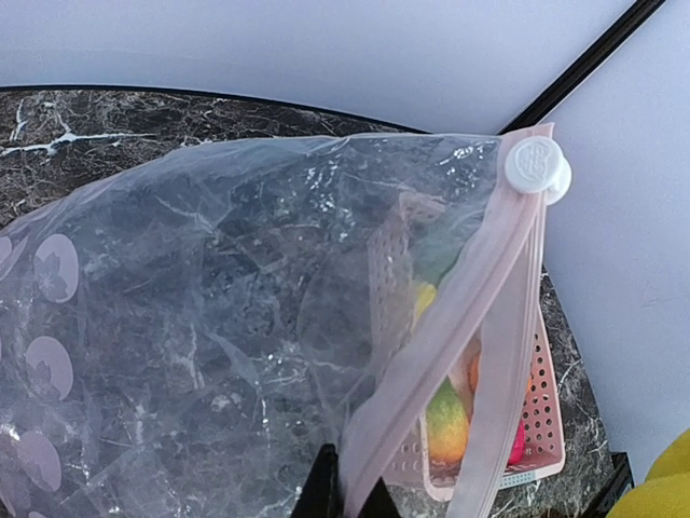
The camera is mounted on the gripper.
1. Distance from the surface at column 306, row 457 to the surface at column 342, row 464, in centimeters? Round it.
24 cm
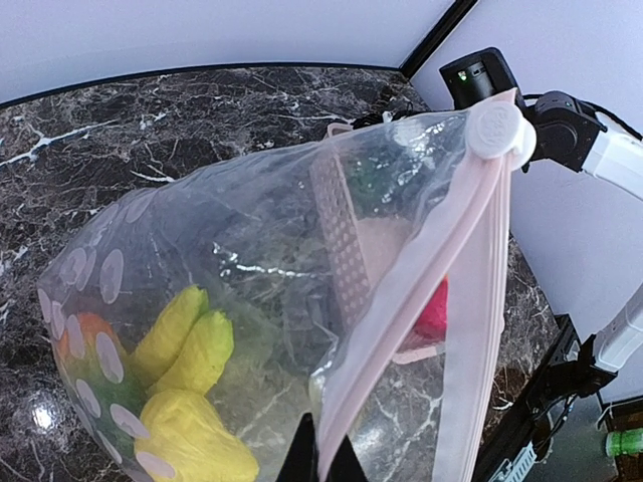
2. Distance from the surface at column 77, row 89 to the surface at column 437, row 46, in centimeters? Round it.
77 cm
